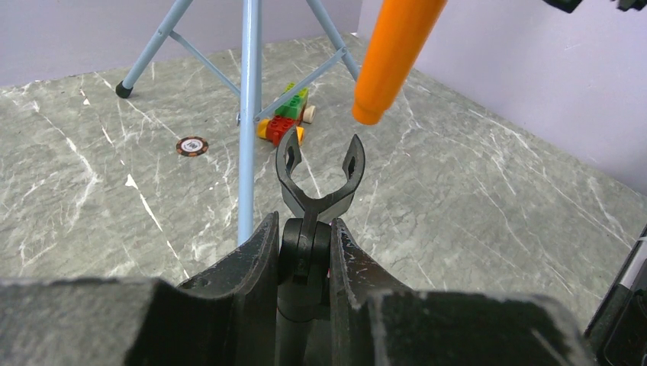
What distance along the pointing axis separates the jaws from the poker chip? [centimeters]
22.9 cm from the fingertips.
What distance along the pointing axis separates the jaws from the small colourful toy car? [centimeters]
28.4 cm from the fingertips.
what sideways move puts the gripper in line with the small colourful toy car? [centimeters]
It comes to 3.4 cm left.
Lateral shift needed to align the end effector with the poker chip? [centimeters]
For the poker chip: 16.8 cm left.
